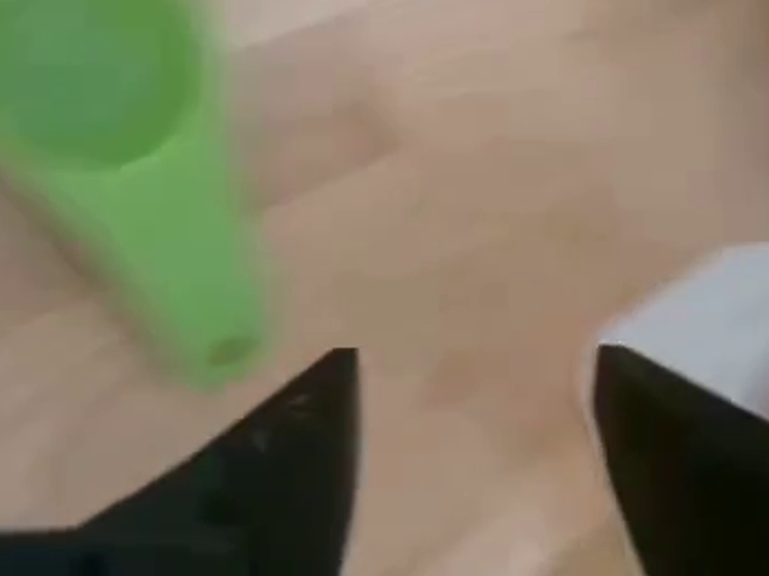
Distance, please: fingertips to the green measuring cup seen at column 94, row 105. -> 5.1 inches
